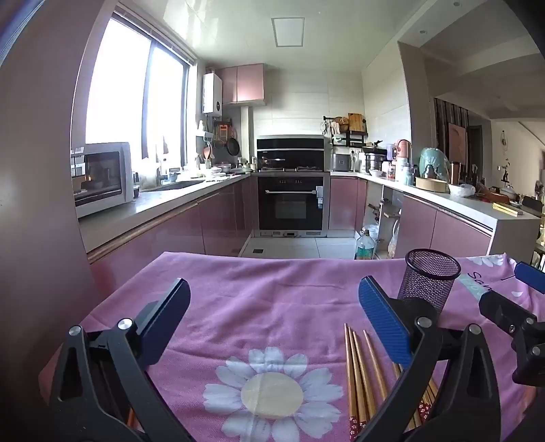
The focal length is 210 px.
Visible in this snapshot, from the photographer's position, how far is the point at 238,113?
8.647 feet

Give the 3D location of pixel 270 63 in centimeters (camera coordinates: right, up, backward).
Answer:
(-4.2, 205.8, -220.6)

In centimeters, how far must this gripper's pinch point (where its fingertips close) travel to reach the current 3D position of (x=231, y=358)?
15.5

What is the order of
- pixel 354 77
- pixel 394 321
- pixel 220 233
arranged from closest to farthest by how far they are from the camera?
pixel 394 321 < pixel 220 233 < pixel 354 77

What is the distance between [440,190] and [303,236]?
5.715 feet

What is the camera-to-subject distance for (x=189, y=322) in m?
0.256

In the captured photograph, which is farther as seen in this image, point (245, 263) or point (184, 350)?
point (245, 263)

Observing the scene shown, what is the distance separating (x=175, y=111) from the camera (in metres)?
1.849

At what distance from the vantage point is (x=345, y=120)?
99.30 inches

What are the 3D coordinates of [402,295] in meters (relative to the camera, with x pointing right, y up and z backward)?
(0.180, -0.107, -0.241)

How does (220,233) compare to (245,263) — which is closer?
(245,263)

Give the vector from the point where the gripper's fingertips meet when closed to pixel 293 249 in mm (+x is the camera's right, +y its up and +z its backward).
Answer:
(208, -278, -2077)

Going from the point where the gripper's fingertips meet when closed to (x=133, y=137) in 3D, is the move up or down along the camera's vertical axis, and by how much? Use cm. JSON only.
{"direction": "up", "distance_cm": 66.6}

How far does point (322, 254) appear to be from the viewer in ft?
6.753

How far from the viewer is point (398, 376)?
6.00 inches

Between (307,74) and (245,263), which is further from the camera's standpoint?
(307,74)

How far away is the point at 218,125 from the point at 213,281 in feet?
8.615

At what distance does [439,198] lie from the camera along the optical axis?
0.796 m

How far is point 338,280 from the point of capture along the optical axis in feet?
1.171

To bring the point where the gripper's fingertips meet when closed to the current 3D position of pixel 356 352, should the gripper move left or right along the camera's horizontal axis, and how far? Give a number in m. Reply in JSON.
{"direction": "right", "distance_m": 0.099}

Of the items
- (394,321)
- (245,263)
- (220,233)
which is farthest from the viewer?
(220,233)

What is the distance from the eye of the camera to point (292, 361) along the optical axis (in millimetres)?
200

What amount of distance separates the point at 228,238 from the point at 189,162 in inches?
44.85

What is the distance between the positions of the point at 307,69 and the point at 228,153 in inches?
65.35

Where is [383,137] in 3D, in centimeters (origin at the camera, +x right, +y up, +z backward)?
(125.7, 94.2, -205.0)

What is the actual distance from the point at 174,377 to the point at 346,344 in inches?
8.21

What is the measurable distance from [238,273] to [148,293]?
0.584 feet
